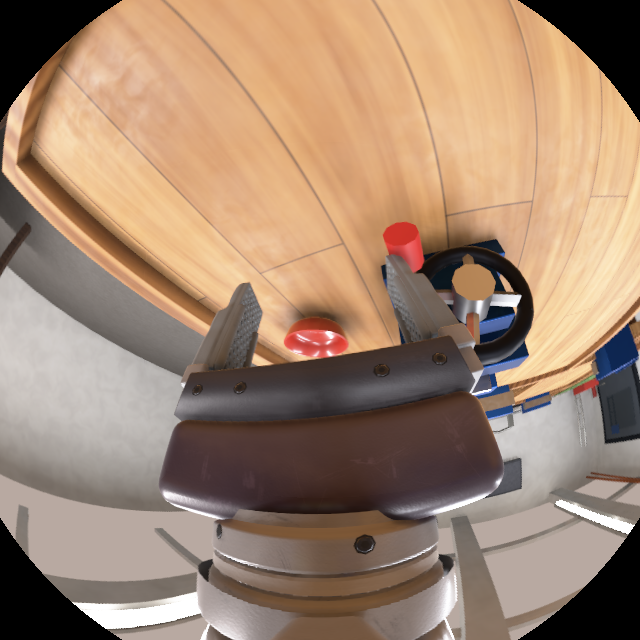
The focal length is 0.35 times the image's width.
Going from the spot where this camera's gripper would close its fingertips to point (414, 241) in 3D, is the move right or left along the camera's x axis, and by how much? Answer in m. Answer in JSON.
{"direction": "right", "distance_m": 0.057}

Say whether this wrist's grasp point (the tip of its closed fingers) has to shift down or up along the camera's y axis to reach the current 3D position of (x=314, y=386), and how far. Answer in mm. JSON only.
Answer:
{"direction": "down", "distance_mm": 42}

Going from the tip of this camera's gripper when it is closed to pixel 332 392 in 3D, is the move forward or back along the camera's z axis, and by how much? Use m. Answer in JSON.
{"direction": "back", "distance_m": 0.093}

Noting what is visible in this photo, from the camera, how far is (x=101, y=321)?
235.4cm

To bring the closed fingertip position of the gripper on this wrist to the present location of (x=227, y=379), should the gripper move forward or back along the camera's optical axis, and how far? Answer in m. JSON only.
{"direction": "back", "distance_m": 0.082}

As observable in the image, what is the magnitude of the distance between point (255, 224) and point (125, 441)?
511.5 cm

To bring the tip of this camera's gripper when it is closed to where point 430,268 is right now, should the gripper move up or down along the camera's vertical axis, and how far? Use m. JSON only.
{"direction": "up", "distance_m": 0.022}

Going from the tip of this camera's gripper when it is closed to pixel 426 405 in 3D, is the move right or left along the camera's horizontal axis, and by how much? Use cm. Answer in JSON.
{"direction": "right", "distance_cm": 2.6}

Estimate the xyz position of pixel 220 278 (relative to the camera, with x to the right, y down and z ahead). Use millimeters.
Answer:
(-144, -60, 303)

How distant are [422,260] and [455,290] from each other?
0.04 meters

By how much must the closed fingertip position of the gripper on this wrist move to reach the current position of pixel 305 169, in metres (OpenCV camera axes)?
(-0.013, -0.110, 0.019)

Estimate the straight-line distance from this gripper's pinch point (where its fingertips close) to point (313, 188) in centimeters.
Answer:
10.6

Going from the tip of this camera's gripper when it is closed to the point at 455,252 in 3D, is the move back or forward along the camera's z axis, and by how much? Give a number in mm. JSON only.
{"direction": "forward", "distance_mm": 25}

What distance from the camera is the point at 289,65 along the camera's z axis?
0.09 metres

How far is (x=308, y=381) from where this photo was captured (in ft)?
0.21

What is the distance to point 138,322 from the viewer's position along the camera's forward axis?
229.3 cm

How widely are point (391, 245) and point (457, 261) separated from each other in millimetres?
99

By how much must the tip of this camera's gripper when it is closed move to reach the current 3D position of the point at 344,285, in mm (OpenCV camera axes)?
(34, -24, 159)

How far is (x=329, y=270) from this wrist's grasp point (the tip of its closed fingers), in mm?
140

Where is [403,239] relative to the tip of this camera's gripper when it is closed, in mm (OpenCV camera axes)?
(51, -26, -26)
